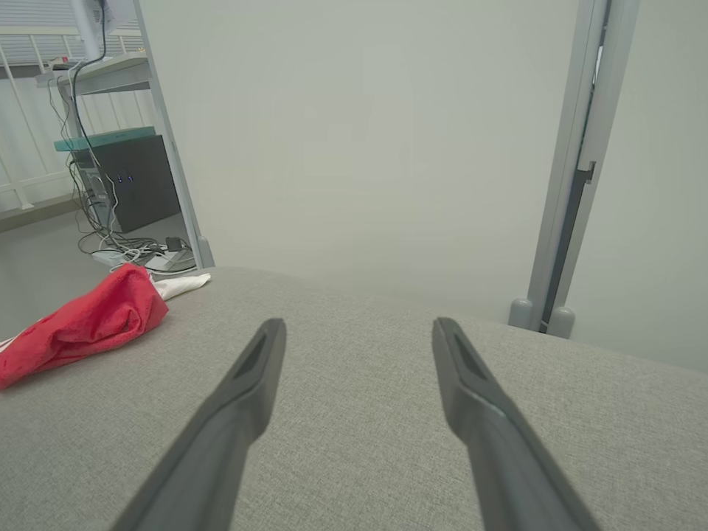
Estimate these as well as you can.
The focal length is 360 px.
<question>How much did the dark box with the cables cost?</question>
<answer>I can't tell its price from a photo.</answer>
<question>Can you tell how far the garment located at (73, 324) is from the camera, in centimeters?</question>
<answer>38.0</answer>
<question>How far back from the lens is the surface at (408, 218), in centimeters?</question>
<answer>78.2</answer>
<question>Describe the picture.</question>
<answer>Two grey gripper fingers reach over a grey textured surface with crumpled red and white cloth on the left, pale partition panels behind, and a dark box with tangled cables in the background.</answer>
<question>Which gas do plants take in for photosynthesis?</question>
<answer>Carbon dioxide</answer>
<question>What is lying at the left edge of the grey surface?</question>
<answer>It is a crumpled piece of red fabric with some white showing.</answer>
